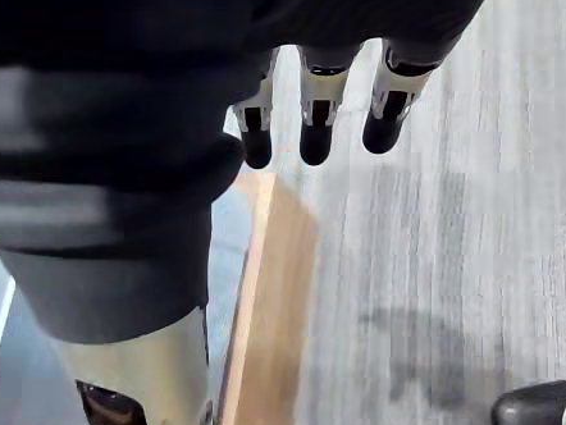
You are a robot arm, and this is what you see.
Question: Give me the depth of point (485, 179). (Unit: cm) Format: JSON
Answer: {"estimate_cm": 58.0}

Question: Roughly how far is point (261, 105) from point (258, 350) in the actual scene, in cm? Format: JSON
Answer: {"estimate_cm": 36.9}

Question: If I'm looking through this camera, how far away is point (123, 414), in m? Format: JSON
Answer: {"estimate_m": 0.071}

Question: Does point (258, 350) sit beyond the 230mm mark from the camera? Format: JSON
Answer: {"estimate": true}

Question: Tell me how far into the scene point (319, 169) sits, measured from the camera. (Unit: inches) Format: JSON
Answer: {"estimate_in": 26.7}

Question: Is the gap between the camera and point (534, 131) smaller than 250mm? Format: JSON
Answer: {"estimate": false}

